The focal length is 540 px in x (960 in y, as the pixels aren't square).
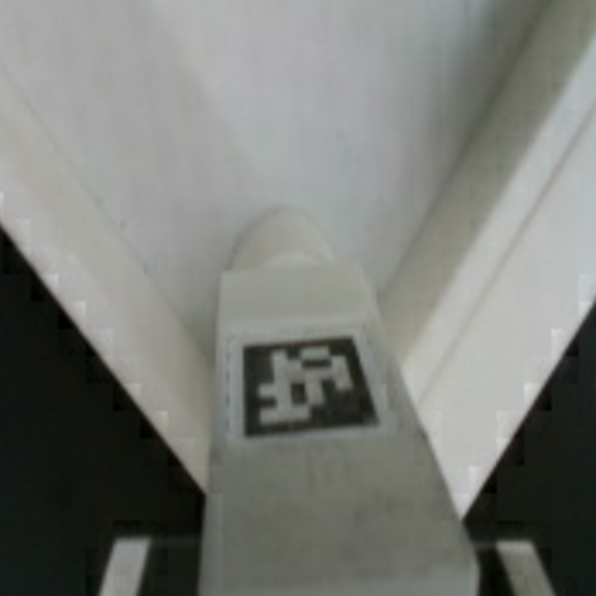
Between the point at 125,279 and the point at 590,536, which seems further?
the point at 590,536

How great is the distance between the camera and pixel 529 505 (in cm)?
17.0

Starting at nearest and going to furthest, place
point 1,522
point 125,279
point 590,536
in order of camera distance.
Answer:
point 125,279
point 1,522
point 590,536

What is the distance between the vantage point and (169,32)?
0.435ft

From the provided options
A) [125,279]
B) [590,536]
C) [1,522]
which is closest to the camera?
[125,279]

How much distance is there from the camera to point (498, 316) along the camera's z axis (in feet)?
0.419

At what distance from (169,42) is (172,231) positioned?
0.088 feet

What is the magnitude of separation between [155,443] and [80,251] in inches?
1.84

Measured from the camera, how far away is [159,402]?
0.120 metres

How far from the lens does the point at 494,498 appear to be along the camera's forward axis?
6.62 inches

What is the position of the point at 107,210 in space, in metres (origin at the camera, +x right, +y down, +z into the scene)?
(-0.049, -0.013, 0.138)

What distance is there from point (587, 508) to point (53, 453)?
0.161 m

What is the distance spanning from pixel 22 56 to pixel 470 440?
12.0cm

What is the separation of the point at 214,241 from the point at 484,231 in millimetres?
67

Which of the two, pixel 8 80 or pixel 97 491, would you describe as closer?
pixel 8 80

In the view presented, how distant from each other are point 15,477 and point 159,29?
81 millimetres

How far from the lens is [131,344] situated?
11.8 centimetres

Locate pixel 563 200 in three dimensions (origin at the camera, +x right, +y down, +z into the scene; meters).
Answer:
(0.060, -0.012, 0.125)

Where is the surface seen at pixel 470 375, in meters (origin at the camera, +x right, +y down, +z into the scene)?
(0.041, 0.010, 0.130)

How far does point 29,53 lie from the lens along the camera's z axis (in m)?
0.129

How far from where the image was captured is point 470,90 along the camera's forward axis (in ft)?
0.473

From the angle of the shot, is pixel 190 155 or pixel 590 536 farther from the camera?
pixel 590 536

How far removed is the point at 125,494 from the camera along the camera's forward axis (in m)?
0.154
